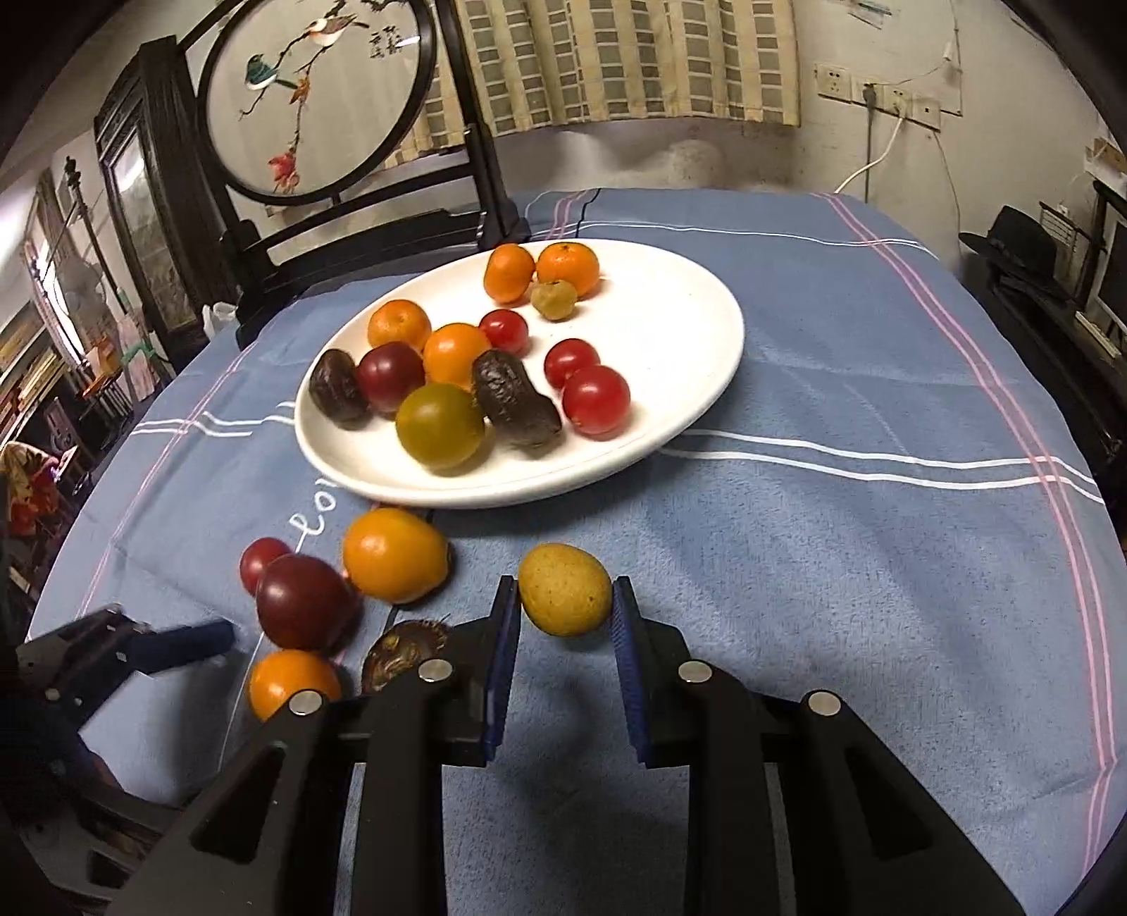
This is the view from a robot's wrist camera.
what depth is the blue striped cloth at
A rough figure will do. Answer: 14cm from the camera.
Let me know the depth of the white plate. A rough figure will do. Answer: Looks like 21cm.
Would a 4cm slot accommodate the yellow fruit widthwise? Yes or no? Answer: yes
